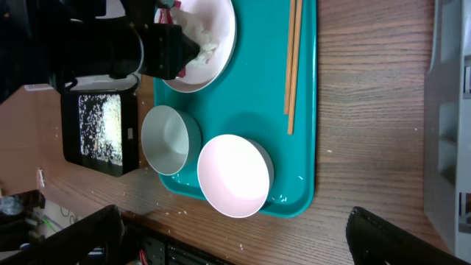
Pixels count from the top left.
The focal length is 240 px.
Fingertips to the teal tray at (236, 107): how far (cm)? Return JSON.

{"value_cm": 29.4}

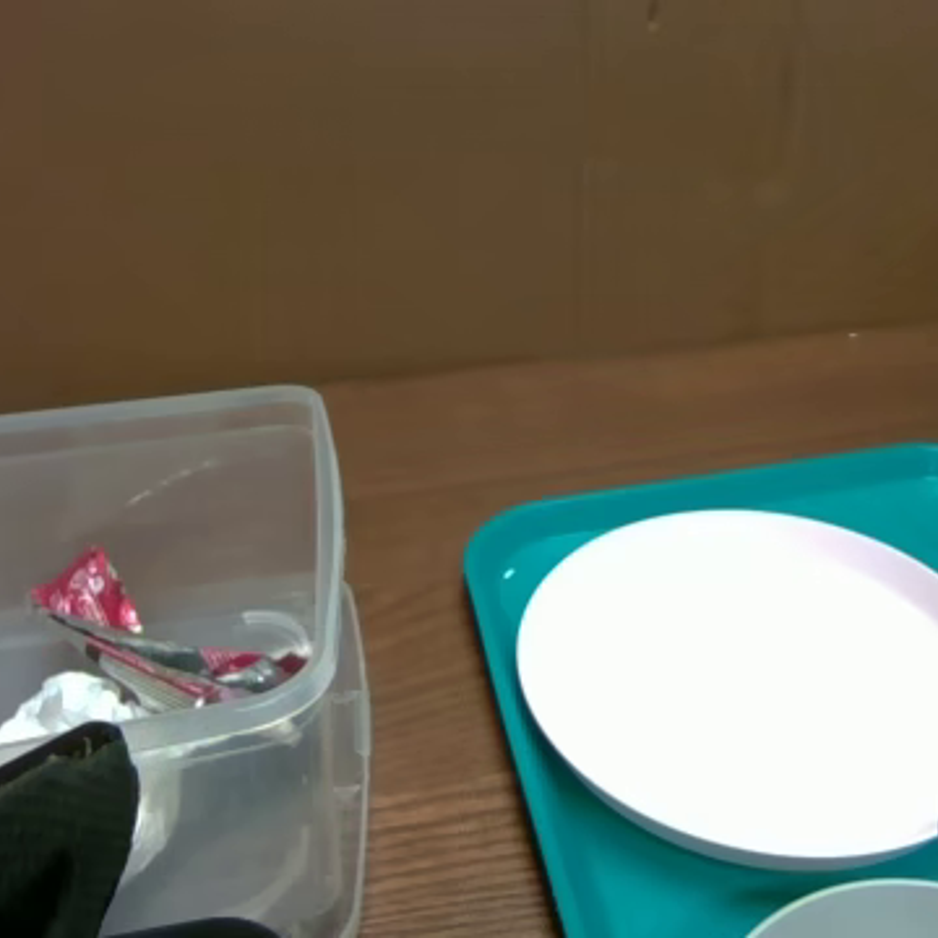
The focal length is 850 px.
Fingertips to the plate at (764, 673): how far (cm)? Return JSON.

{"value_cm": 26.1}

